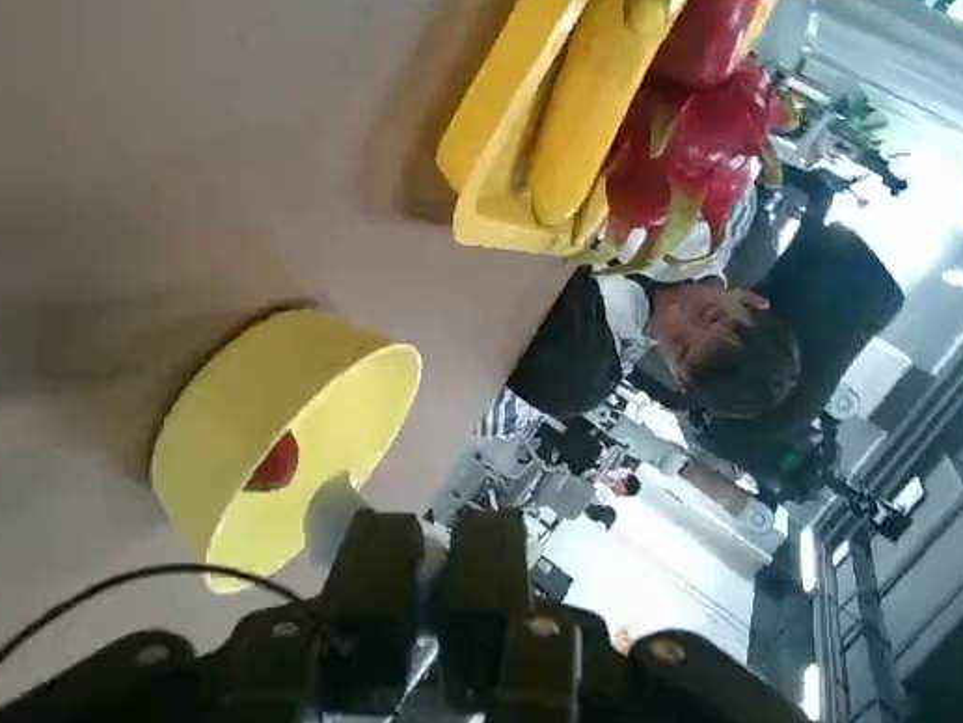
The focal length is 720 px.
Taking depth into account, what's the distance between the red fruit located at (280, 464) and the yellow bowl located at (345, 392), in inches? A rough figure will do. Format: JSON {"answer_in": 2}
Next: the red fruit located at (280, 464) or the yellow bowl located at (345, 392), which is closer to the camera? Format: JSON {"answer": "red fruit"}
